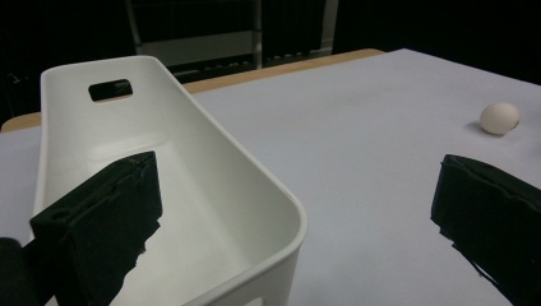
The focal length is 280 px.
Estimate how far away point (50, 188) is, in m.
0.142
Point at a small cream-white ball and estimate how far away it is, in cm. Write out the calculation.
Pixel: (500, 115)
Endpoints: (500, 102), (500, 134)
Size in pixels = 134 − 102 = 32 px
True size ≈ 4.0 cm
Depth = focal length × true size / size in pixels = 280 × 4.0 / 32 = 35.0 cm
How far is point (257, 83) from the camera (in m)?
0.486
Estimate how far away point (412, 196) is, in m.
0.262
